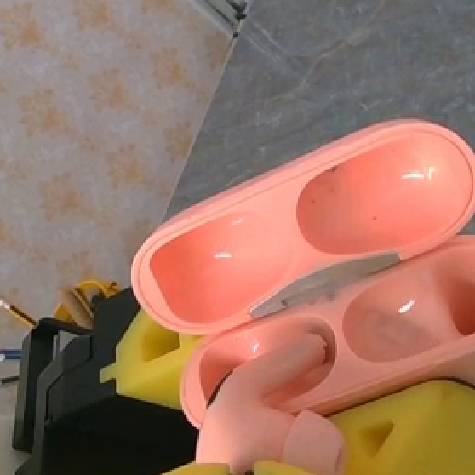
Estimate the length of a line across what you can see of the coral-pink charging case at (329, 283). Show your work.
True size ≈ 3.9 cm
Endpoints: (282, 167), (376, 396)
Size in pixels = √((376 - 282)² + (396 - 167)²) = 248 px
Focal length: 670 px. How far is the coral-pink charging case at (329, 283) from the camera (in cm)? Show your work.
Distance from the camera = focal length · true size / size in pixels = 670 · 3.9 / 248 = 10.5 cm
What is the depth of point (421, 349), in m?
0.105
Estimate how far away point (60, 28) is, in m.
0.749
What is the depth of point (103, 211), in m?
0.803
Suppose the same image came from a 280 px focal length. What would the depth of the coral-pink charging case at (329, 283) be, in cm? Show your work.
Distance from the camera = focal length · true size / size in pixels = 280 · 3.9 / 248 = 4.4 cm
